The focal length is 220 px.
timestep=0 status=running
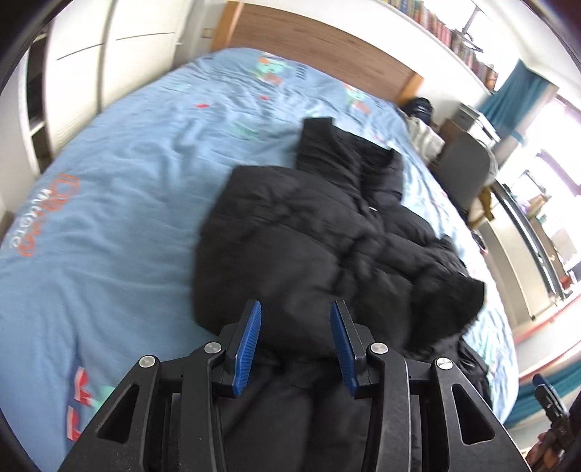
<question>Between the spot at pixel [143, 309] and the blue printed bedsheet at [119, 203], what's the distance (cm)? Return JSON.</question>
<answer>{"estimate_cm": 18.8}</answer>
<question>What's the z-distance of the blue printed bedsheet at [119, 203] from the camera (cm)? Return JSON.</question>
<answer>{"estimate_cm": 27.5}</answer>
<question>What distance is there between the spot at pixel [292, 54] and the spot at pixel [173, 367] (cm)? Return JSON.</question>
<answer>{"estimate_cm": 174.2}</answer>
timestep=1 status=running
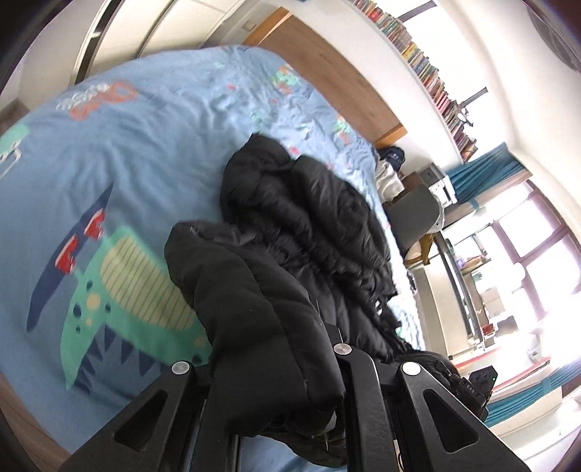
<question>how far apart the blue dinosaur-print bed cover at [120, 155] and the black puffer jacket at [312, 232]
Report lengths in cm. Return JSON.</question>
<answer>{"estimate_cm": 36.3}</answer>
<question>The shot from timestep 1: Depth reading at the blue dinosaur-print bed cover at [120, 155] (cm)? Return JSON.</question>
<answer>{"estimate_cm": 26.2}</answer>
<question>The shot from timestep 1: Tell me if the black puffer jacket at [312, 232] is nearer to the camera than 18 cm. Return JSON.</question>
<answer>{"estimate": false}</answer>
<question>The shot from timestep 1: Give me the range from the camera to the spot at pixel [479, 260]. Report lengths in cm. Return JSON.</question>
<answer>{"estimate_cm": 158.9}</answer>
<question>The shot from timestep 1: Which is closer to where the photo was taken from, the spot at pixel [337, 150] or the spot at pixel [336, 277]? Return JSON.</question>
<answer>{"estimate": "spot at pixel [336, 277]"}</answer>
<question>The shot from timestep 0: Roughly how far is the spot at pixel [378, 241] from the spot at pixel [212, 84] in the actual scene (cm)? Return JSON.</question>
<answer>{"estimate_cm": 91.0}</answer>
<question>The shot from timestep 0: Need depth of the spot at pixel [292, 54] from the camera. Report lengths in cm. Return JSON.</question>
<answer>{"estimate_cm": 112.4}</answer>
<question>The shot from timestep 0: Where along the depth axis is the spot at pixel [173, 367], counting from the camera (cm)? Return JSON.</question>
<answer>{"estimate_cm": 6.5}</answer>
